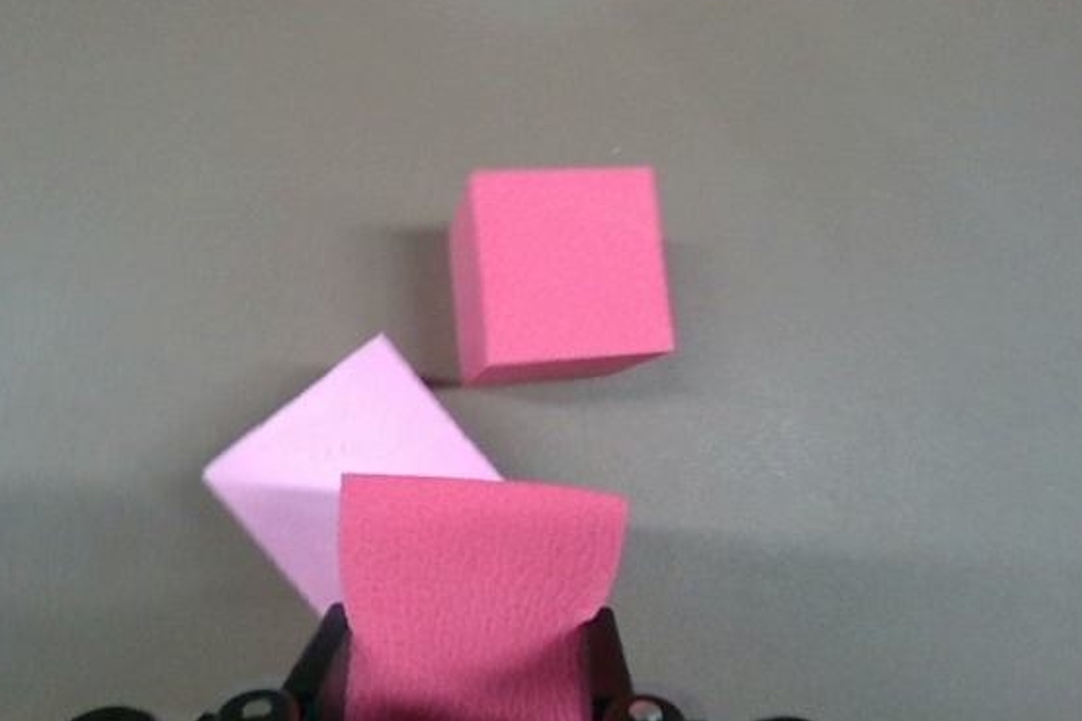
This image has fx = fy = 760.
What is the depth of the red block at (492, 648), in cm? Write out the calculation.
Physical size ≈ 4.5 cm
Edge pixels: (351, 638), (587, 655)
Apparent size = sqrt((587 - 351)^2 + (655 - 638)^2) = 237 px
Distance = focal length * physical size / apparent size = 760 * 4.5 / 237 = 14.4 cm
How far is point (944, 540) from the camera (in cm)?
31.4
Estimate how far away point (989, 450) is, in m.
0.323
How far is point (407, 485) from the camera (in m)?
0.154
